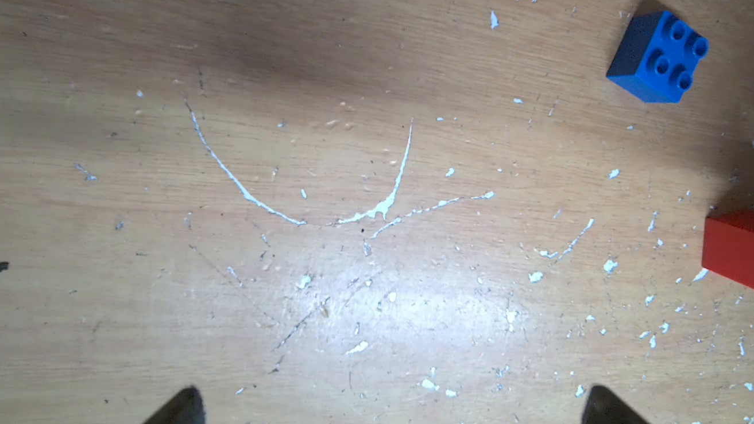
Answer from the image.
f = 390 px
Find how much the dark blue square lego brick at pixel (661, 51) is above or below the end effector axis, per the wrist camera.
(A) 6 centimetres up
(B) 6 centimetres down
-> A
What advance is still needed to bring the fingertips level with the red block at pixel (745, 233)?
(A) 13 centimetres
(B) 1 centimetre
(C) 6 centimetres
(D) 3 centimetres
-> A
Q: lateral offset of the red block at pixel (745, 233) from the end effector's fingertips.
(A) 22 centimetres to the left
(B) 22 centimetres to the right
-> B
